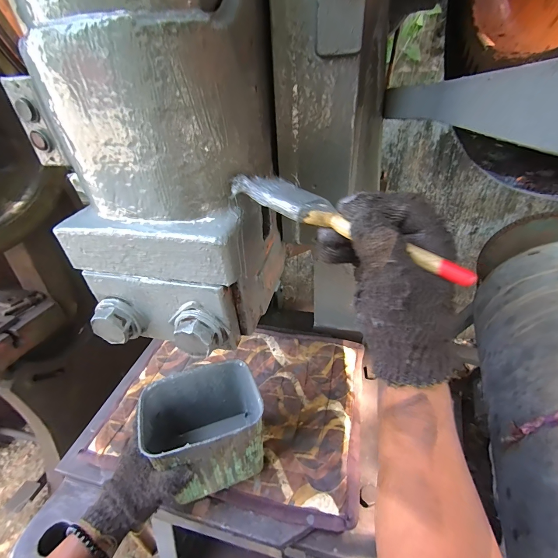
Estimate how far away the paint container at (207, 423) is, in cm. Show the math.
Edges: (198, 366), (197, 500)
True size across the view ≈ 20.3 cm
Size in the image = sqrt((198 - 197)^2 + (500 - 366)^2) = 134 px
Focal length ≈ 290 px
Distance = focal length * true size / size in the image = 290 * 20.3 / 134 = 43.9 cm
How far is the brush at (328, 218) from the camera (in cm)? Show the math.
Edges: (233, 177), (477, 276)
True size across the view ≈ 20.8 cm
Size in the image = sqrt((477 - 233)^2 + (276 - 177)^2) = 263 px
Distance = focal length * true size / size in the image = 290 * 20.8 / 263 = 22.9 cm
